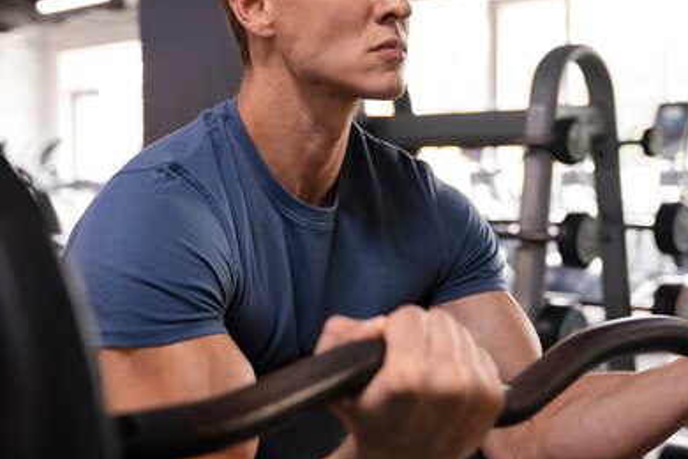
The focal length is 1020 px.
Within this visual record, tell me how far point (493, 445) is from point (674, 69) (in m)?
7.34

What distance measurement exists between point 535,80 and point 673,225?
2.44 ft

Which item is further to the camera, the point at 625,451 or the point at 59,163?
the point at 59,163

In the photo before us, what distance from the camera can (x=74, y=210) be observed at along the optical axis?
1262cm

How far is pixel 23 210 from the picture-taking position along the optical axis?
44 centimetres

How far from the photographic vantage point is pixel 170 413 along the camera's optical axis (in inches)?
20.4

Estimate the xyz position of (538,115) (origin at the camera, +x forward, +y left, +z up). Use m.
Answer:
(2.80, -0.54, 0.32)

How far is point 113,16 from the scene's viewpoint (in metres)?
11.9

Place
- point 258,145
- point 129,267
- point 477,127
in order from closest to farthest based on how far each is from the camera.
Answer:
point 129,267, point 258,145, point 477,127

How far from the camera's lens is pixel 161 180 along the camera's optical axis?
44.6 inches

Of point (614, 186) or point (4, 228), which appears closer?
point (4, 228)

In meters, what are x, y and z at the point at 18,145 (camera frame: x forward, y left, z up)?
(12.78, 4.04, 1.04)

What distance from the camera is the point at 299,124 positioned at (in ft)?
4.28

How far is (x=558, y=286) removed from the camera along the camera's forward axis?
6.30m

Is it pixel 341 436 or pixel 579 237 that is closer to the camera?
pixel 341 436

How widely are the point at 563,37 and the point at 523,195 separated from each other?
20.5 ft

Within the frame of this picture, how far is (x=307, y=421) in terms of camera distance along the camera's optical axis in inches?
45.2

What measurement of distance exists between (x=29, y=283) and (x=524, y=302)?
2.54 meters

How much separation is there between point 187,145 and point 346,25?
0.84 feet

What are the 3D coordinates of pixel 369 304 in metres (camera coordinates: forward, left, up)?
(1.28, -0.03, -0.09)

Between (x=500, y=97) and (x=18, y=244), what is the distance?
891 cm

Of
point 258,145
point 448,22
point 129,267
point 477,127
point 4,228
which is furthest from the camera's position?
point 448,22

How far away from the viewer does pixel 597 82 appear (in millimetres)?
2916
